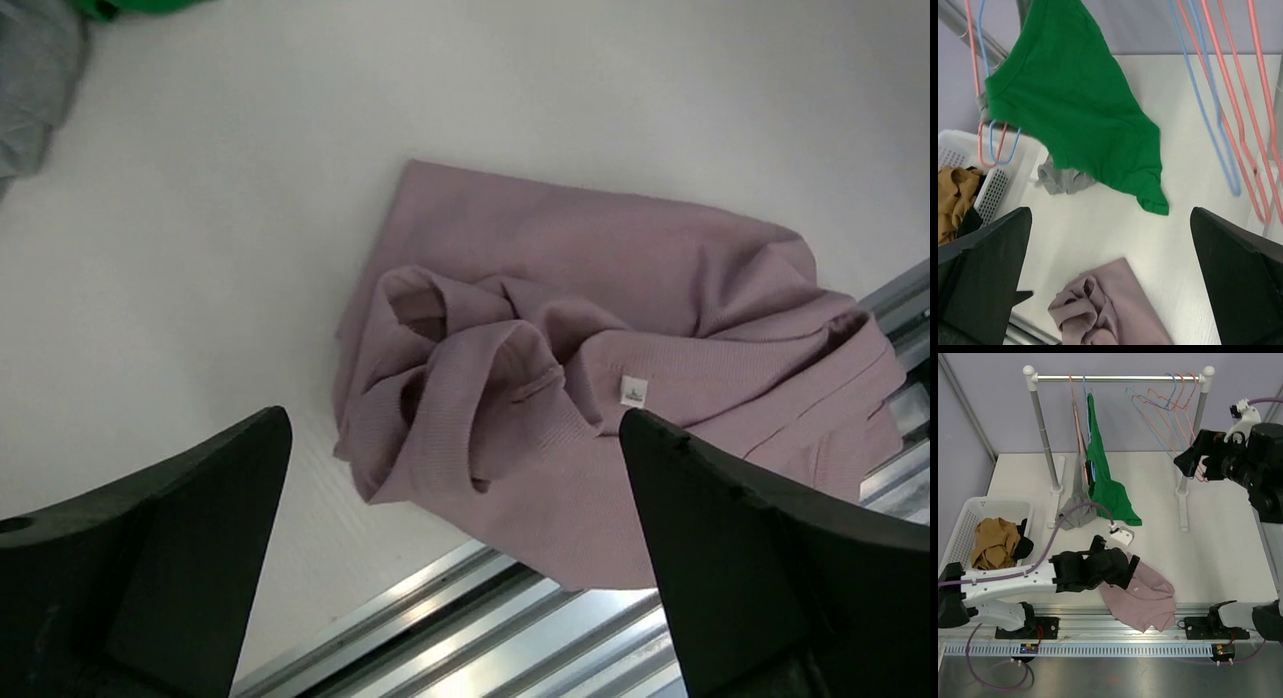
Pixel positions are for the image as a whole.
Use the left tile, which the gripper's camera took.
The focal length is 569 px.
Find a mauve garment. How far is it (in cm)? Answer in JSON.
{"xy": [582, 393], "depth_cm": 24.5}
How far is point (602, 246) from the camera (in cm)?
29.4
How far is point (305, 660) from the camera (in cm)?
31.1
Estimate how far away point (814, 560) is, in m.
0.07
